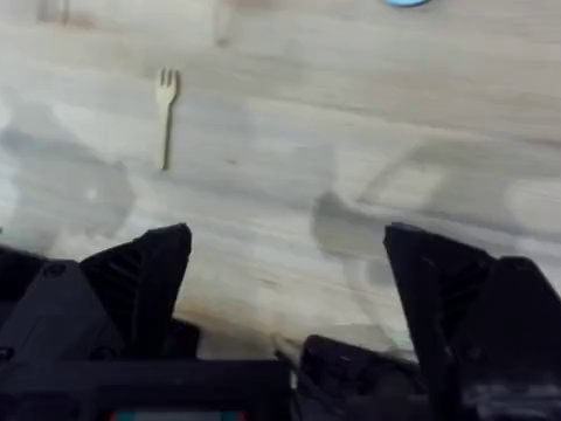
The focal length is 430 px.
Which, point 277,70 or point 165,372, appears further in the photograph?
point 277,70

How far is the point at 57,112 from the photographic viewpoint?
0.518 m

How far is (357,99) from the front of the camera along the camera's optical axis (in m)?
0.435

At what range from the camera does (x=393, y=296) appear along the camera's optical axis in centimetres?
45.1

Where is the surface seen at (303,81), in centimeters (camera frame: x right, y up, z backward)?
(2.4, 13.5, -44.5)

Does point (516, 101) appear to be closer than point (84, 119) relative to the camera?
Yes

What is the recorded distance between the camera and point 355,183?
1.460ft

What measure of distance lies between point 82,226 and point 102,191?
5.3 centimetres

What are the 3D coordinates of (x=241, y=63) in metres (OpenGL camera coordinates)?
(-0.042, 0.158, -0.458)

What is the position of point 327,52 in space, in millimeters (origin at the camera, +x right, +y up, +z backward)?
(49, 163, -436)

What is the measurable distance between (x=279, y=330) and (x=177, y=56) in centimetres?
32.7

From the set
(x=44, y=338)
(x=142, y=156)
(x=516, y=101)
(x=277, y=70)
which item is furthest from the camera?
(x=142, y=156)

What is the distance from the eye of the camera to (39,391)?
11.3 centimetres

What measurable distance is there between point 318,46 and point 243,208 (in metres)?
0.190

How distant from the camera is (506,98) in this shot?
402 mm

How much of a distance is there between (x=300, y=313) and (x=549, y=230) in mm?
263

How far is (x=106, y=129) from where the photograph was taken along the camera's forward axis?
0.505m

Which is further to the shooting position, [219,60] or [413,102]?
[219,60]

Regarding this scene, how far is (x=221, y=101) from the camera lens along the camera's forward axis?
0.468m

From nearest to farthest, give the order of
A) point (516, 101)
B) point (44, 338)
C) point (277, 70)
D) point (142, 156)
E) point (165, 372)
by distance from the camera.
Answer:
point (165, 372), point (44, 338), point (516, 101), point (277, 70), point (142, 156)

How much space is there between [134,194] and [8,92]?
20.9 cm

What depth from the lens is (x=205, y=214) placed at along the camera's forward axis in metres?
0.489

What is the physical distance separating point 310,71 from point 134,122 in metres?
0.211
